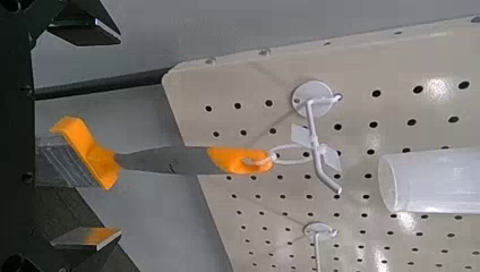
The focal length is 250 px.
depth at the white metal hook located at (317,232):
29.5cm
